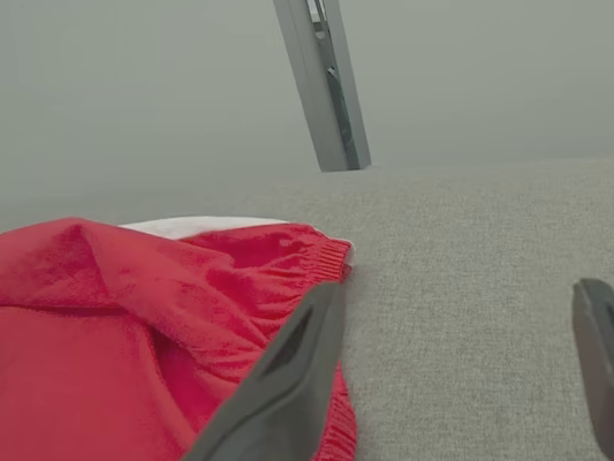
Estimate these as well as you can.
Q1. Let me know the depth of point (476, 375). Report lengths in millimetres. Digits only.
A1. 220

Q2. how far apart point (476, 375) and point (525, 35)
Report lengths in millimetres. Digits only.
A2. 509

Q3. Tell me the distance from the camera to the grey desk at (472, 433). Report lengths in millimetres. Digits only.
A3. 197

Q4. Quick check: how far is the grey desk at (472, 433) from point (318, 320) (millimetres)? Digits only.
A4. 133

